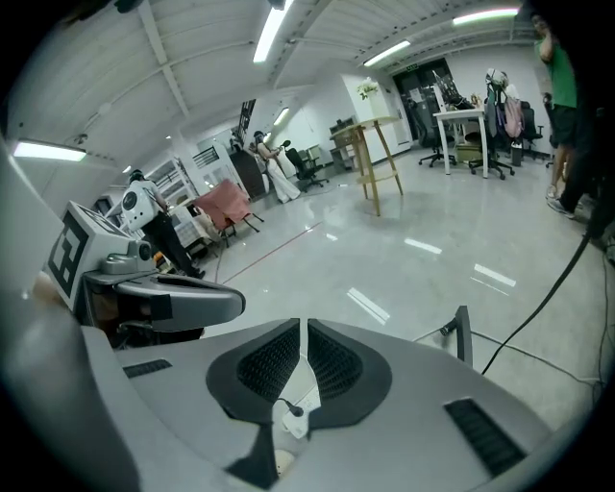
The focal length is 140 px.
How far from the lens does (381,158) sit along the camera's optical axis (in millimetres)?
3214

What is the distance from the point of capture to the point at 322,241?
1162 mm

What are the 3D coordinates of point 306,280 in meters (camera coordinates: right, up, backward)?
(0.015, -0.201, -0.858)

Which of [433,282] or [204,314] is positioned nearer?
[204,314]

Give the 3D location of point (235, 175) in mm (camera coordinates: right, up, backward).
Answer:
(-2359, 2495, -4525)

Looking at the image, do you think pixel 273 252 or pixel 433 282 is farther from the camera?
pixel 273 252

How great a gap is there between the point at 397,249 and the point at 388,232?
200 mm

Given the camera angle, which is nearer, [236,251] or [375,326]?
[375,326]

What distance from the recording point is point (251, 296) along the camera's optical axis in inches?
36.47

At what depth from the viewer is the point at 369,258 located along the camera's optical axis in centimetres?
79.8

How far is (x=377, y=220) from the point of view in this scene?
109.3cm

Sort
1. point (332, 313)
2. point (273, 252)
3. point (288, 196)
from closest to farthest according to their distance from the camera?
point (332, 313) → point (273, 252) → point (288, 196)

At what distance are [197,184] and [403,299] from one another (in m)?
3.67

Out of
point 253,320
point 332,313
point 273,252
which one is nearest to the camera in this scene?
point 332,313

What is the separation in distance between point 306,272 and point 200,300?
0.84 metres

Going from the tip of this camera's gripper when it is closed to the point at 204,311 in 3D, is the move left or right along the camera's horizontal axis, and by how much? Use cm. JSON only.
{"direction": "left", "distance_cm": 7.3}

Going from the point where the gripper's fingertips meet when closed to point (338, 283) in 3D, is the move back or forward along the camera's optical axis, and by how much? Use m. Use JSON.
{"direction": "forward", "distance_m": 0.630}

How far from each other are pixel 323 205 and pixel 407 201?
1.06 meters

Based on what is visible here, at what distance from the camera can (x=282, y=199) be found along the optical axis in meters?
3.13

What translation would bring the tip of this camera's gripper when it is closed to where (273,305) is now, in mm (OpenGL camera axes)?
(-164, -281, -682)

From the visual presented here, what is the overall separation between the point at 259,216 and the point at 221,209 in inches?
48.52

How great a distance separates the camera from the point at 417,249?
68.6 cm

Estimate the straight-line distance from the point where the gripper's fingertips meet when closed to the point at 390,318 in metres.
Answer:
0.55

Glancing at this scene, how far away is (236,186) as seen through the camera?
73.33 inches

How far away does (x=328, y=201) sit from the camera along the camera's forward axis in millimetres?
2004

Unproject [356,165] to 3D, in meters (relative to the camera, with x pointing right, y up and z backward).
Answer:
(1.318, 2.031, -3.257)

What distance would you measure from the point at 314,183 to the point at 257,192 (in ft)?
8.39
